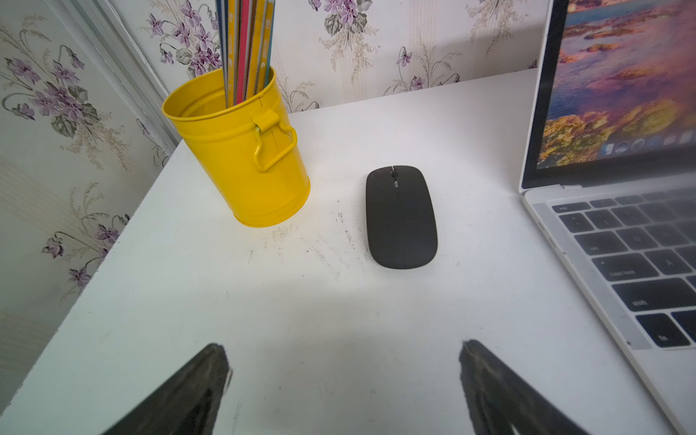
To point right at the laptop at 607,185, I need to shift 22 cm right and 2 cm up.
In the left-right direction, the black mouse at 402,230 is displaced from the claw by 5 cm right.
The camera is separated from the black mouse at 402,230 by 20 cm.
